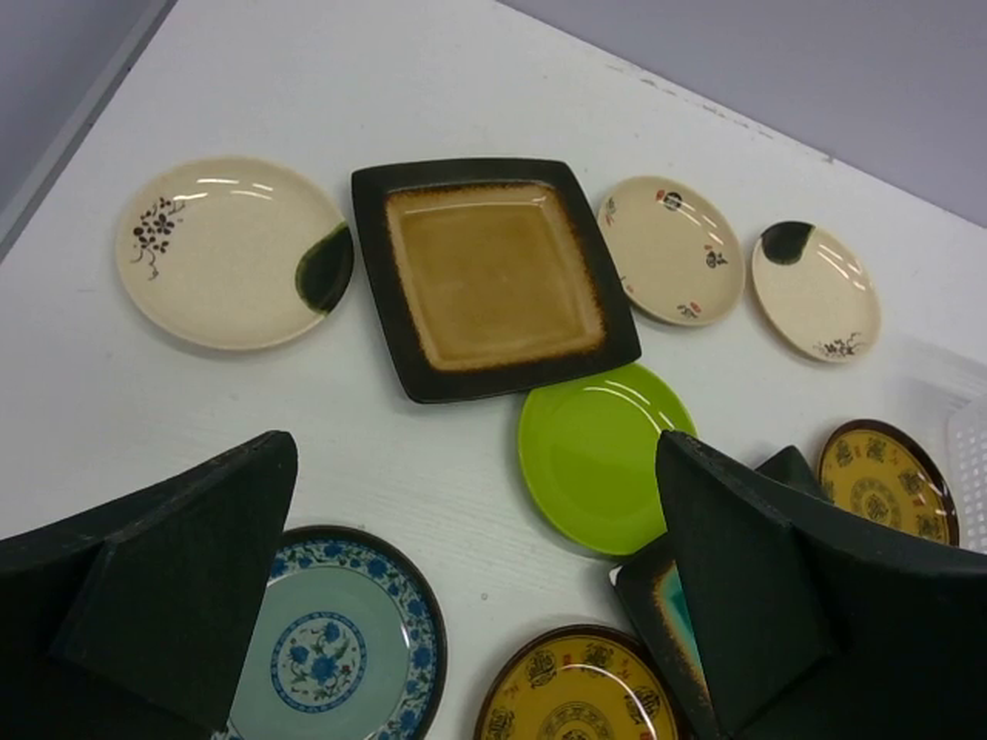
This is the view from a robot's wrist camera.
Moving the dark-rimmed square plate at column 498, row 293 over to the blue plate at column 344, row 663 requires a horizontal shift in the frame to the left.
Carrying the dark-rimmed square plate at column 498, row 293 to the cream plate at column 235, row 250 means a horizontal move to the left in the frame.
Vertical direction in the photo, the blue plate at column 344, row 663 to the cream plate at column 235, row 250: up.
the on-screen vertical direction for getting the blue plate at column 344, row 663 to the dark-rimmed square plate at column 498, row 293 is up
